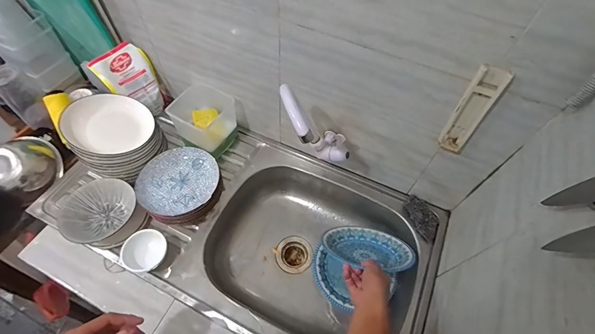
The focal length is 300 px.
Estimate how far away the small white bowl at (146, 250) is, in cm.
70.5
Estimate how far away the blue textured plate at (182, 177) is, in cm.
76.9
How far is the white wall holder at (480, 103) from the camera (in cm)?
54.9
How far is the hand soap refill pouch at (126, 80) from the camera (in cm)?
88.5
